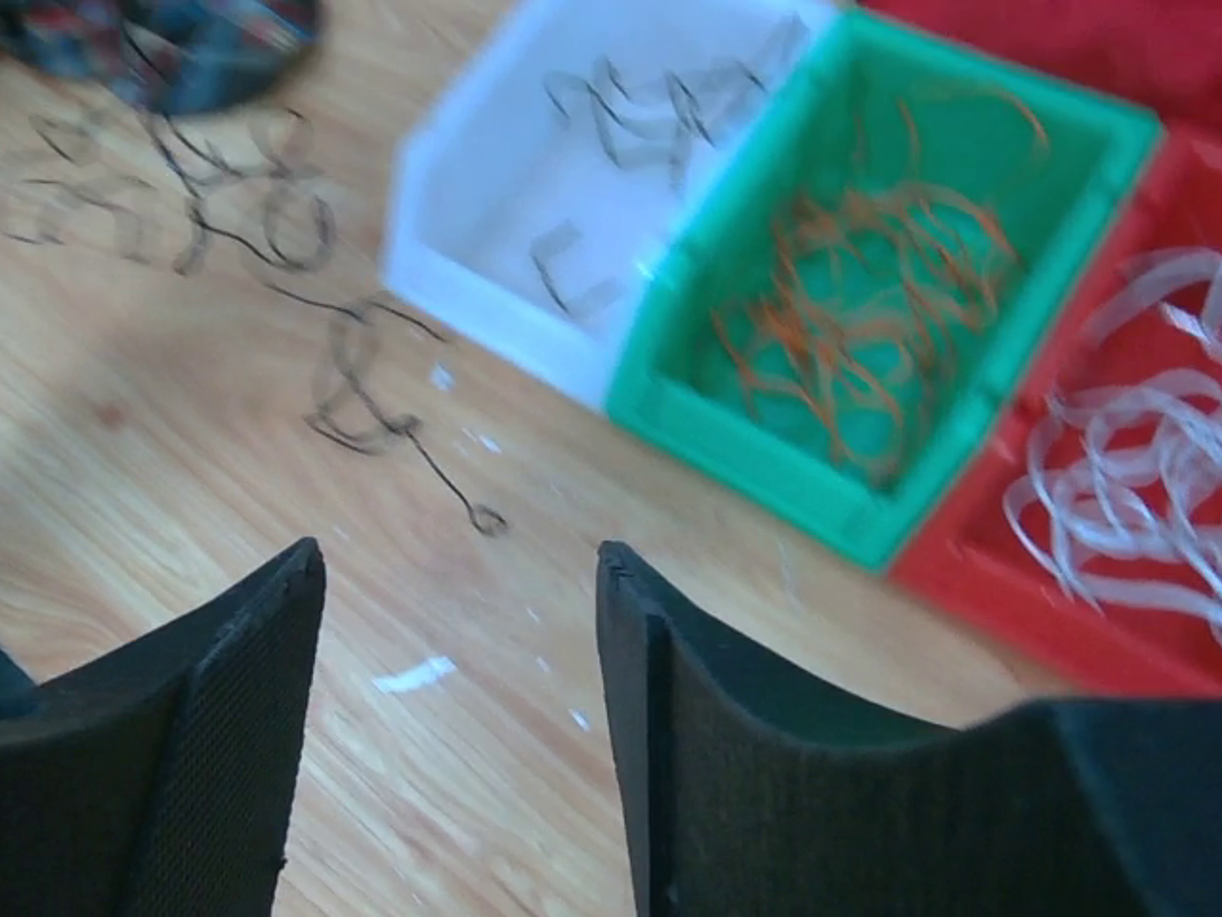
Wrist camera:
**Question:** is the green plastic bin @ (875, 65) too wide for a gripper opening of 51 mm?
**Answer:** yes

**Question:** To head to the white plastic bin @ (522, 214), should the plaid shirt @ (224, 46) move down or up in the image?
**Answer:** down

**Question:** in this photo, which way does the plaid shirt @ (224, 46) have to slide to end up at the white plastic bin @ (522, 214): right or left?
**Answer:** right

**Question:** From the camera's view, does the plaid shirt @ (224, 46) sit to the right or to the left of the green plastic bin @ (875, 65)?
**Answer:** left

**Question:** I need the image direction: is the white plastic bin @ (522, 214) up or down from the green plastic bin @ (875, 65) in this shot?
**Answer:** down

